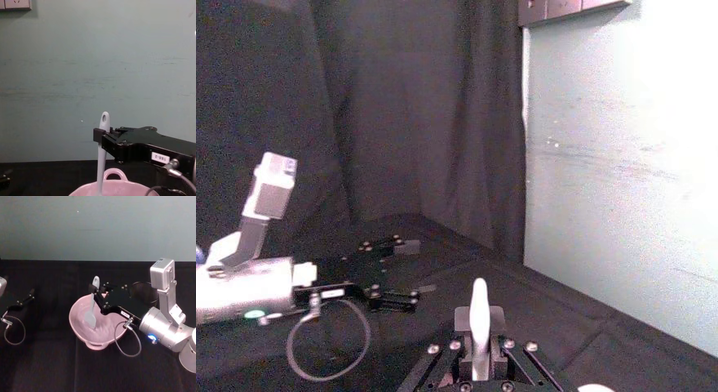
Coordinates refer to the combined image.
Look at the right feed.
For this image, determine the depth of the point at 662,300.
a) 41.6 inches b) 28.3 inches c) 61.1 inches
b) 28.3 inches
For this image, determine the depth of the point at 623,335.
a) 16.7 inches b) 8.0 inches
a) 16.7 inches
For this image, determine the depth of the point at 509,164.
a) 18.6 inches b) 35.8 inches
b) 35.8 inches
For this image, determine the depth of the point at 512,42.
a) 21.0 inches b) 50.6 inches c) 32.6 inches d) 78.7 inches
c) 32.6 inches
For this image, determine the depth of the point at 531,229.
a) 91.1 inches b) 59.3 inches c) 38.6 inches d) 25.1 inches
c) 38.6 inches
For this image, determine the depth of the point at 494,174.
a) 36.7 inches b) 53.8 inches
a) 36.7 inches
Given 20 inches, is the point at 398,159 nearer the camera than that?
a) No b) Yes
a) No
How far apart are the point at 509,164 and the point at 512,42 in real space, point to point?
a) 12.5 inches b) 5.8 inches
a) 12.5 inches
